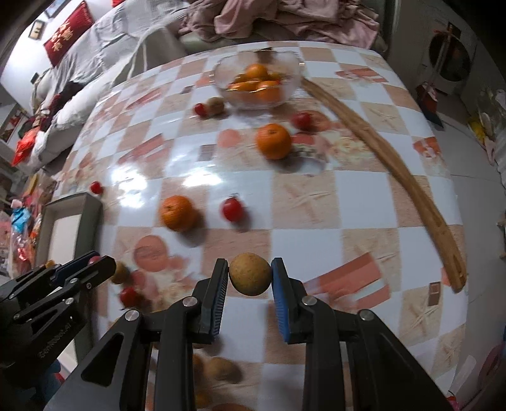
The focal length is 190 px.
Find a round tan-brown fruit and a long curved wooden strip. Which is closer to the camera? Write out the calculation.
Round tan-brown fruit: at (250, 278), depth ≈ 10.3 cm
Long curved wooden strip: at (379, 149), depth ≈ 17.1 cm
Comparison: 10.3 < 17.1
Answer: round tan-brown fruit
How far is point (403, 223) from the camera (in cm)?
15.2
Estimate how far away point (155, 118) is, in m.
0.272
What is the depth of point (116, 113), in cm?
32.6
